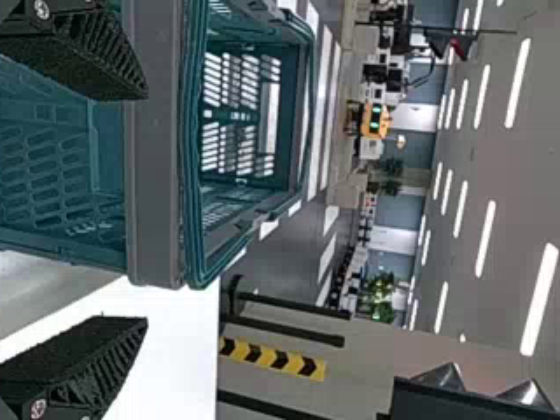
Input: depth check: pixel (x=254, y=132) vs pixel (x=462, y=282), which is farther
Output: pixel (x=462, y=282)
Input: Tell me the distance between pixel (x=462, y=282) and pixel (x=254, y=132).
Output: around 730 centimetres
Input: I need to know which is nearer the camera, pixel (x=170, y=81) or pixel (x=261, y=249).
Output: pixel (x=170, y=81)
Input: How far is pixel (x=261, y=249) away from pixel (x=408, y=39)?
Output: around 772 centimetres
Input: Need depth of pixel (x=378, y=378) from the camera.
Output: around 240 centimetres
